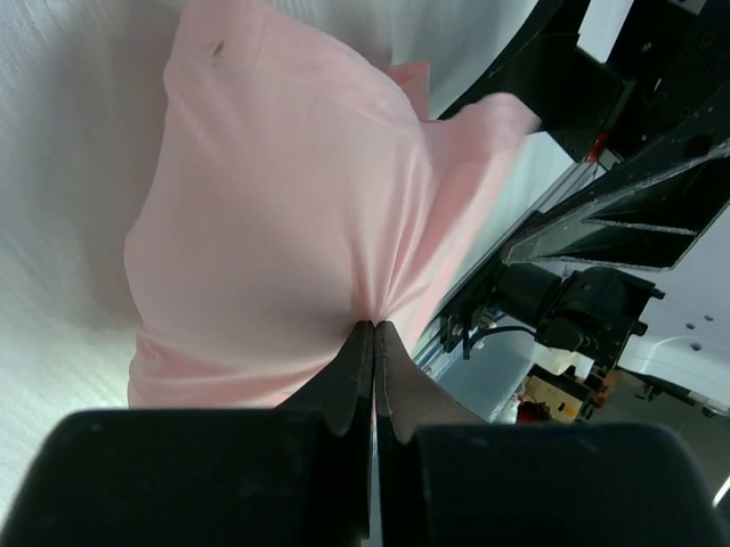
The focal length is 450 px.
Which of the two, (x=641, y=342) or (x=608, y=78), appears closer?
(x=608, y=78)

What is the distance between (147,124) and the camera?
0.144 metres

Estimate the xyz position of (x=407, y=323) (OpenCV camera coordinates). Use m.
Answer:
(0.013, 0.017, 0.153)

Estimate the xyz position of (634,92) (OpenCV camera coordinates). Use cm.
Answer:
(13.3, -9.2, 22.2)

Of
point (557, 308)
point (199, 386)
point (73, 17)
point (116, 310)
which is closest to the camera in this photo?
point (73, 17)

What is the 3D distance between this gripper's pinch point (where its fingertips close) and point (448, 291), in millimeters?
290

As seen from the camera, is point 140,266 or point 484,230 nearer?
point 140,266

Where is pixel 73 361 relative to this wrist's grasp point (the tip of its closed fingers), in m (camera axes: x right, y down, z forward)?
(-0.109, 0.013, 0.011)

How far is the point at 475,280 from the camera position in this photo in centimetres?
45.5

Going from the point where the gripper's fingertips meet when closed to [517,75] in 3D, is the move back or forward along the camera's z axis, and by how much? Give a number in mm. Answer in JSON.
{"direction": "forward", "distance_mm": 91}

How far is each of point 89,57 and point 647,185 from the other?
19.4cm

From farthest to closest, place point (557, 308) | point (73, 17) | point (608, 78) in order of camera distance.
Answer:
point (557, 308) > point (608, 78) > point (73, 17)

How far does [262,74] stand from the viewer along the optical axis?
117 millimetres

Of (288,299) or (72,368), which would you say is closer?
(288,299)

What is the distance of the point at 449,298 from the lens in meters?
0.438

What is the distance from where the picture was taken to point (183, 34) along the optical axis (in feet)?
0.400

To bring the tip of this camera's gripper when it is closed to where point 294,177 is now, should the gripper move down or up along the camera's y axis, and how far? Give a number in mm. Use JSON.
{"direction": "up", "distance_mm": 46}

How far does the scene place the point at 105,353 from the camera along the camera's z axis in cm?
16.9

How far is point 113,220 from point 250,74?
0.237ft

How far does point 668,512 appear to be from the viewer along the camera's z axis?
29 mm

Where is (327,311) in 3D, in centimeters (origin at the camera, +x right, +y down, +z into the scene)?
(-1.3, 1.1, 13.5)

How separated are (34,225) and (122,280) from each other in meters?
0.036

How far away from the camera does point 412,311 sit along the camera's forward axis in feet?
0.497

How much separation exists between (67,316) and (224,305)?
0.199ft

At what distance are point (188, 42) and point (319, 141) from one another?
45 millimetres

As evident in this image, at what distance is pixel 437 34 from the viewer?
23.9 cm

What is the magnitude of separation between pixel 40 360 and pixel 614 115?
0.277 meters
